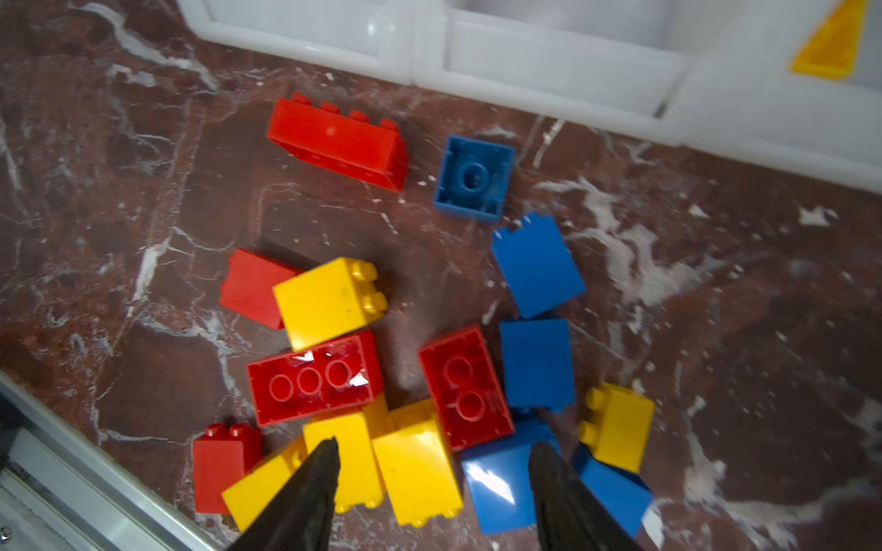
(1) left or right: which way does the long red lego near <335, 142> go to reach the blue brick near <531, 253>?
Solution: Right
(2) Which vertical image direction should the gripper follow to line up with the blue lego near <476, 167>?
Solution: Up
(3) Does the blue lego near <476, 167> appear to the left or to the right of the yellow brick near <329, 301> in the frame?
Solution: Right
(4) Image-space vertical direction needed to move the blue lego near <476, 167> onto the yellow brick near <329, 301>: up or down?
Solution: Down
